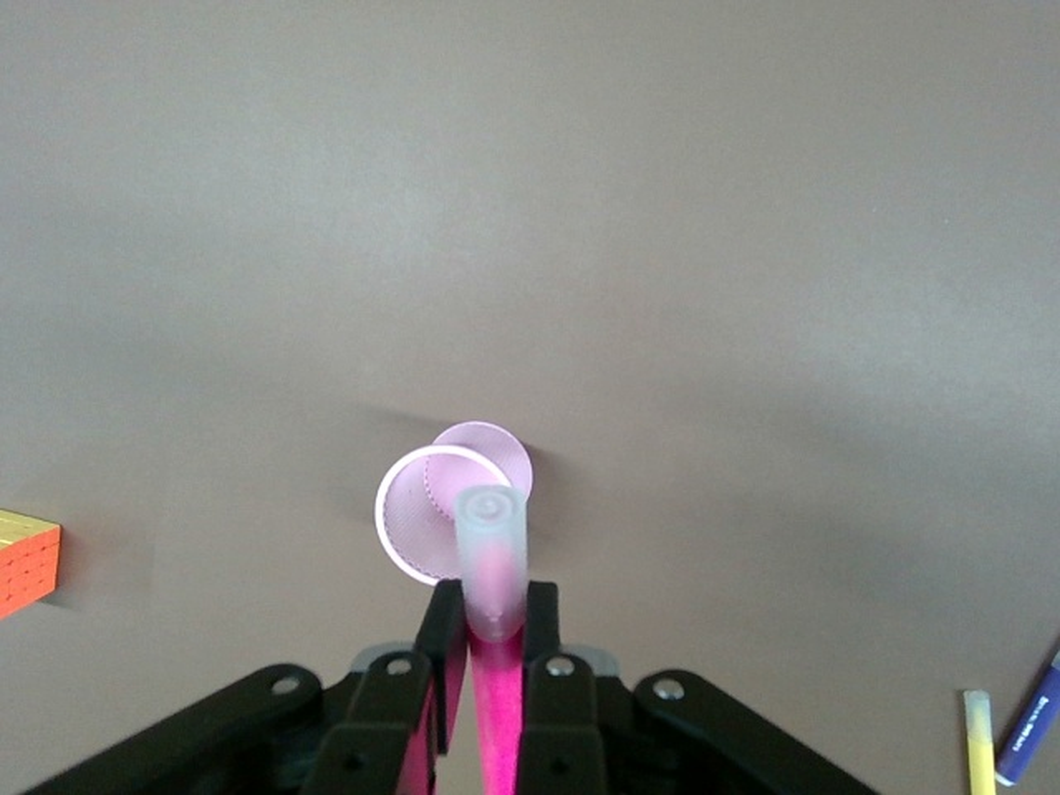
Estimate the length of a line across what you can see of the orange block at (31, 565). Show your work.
True span ~ 6.9 cm
Edges: (31, 517), (31, 603)
Span in the image = 603 - 517 = 86 px
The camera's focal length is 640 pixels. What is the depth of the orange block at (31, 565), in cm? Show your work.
Distance from the camera = focal length * true span / span in the image = 640 * 6.9 / 86 = 51.3 cm
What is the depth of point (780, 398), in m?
0.452
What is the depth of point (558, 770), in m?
0.085
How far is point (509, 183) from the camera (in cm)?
44.9
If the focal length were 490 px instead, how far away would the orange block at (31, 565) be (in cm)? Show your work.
Distance from the camera = focal length * true span / span in the image = 490 * 6.9 / 86 = 39.3 cm
